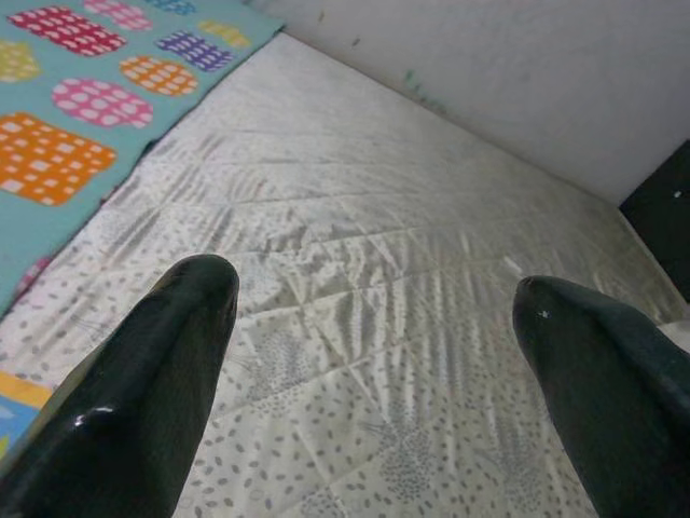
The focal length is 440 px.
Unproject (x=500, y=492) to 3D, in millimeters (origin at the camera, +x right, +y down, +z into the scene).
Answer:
(160, 247, 466)

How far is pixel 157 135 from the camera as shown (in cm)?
63.9

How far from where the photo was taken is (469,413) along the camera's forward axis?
52.6 centimetres

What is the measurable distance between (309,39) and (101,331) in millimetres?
1108

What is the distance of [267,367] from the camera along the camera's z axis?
1.486ft

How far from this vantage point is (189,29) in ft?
3.053

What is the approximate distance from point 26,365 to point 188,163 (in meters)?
0.353

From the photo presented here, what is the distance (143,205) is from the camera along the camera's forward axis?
53.4 centimetres

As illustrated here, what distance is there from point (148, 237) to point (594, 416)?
1.678ft

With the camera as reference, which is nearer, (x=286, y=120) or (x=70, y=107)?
(x=70, y=107)

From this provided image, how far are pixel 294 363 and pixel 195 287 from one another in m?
0.402

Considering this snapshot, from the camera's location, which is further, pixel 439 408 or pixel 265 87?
pixel 265 87

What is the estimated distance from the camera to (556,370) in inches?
3.29

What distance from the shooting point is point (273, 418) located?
41.5cm

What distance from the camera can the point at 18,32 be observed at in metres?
0.662

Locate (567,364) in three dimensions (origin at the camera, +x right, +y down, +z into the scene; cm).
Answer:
(4.0, 1.9, 8.0)

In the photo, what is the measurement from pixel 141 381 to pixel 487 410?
1.800ft

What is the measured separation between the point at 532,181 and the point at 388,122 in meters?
0.473

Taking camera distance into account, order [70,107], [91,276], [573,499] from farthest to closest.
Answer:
[70,107] > [573,499] > [91,276]

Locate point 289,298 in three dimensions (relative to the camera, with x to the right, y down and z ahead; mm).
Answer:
(-74, 46, 533)

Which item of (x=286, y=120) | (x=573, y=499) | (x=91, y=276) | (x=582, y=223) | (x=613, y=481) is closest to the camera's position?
(x=613, y=481)

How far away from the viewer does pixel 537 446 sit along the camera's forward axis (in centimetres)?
53.8

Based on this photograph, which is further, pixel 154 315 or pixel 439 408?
pixel 439 408
